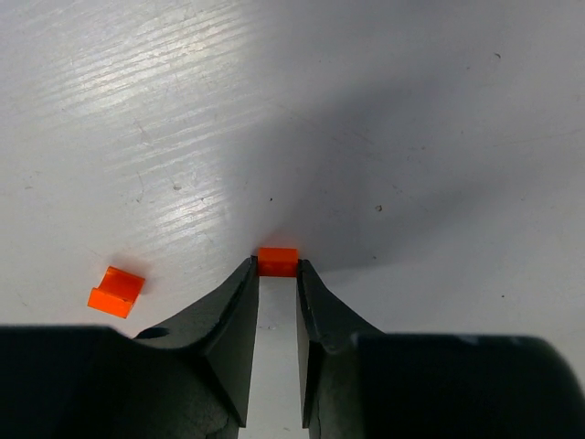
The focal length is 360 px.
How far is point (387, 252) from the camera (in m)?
0.151
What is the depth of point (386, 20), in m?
0.112
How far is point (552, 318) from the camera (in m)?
0.169
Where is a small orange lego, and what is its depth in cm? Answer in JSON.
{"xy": [114, 297], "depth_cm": 14.1}
